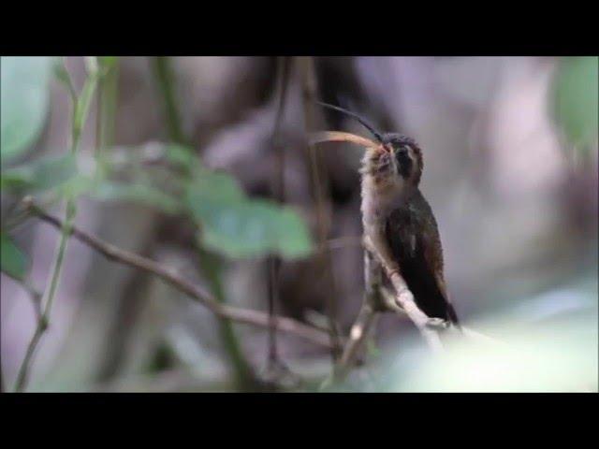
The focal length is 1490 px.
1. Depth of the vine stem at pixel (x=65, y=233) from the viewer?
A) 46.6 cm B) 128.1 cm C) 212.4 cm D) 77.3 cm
D
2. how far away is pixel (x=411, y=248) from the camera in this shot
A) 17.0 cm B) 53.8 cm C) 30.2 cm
B
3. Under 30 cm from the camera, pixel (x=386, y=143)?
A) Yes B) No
B
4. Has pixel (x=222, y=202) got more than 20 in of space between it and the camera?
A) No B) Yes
B
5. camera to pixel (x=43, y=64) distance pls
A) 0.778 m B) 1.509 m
A
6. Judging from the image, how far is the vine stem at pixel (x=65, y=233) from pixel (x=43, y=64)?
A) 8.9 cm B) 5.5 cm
A
